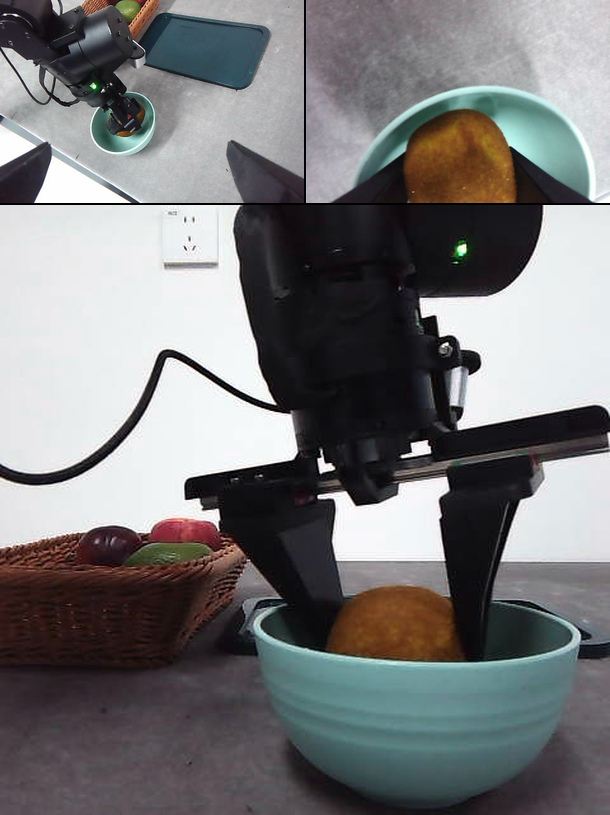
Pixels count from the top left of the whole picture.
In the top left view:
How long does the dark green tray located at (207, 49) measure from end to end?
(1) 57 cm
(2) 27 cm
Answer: (2)
